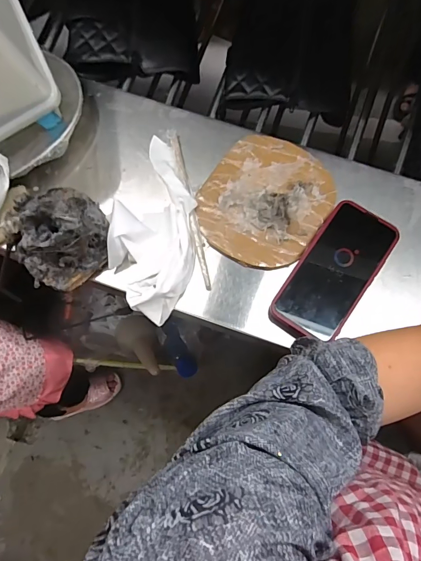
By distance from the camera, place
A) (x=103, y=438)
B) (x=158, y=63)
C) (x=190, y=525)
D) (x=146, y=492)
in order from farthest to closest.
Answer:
(x=103, y=438) > (x=158, y=63) > (x=146, y=492) > (x=190, y=525)

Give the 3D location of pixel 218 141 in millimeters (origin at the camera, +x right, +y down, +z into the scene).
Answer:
(11, -165, 468)

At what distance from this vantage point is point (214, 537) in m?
0.144

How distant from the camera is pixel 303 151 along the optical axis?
0.449m

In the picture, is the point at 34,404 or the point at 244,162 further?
the point at 34,404

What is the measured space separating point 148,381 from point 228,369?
0.260 metres

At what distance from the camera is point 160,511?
0.544 ft

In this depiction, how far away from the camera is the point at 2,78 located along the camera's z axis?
1.250ft

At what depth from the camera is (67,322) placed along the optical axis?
30.84 inches

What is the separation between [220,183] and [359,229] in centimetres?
16.8

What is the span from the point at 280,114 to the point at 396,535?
72.6 cm

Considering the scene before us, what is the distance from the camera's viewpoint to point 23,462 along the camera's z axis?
107.5 centimetres

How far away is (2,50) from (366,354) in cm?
43.1

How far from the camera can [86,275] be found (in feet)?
1.375

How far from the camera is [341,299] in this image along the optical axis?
15.31 inches

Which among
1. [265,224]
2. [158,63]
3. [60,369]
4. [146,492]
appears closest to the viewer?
[146,492]

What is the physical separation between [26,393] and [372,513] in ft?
2.277

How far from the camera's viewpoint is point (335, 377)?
30.5cm

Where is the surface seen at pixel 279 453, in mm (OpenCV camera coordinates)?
(42, 106, 207)

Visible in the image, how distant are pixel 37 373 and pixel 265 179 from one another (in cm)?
57.3

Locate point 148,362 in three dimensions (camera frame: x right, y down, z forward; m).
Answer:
(-0.126, 0.169, 0.723)

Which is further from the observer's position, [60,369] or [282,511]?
[60,369]
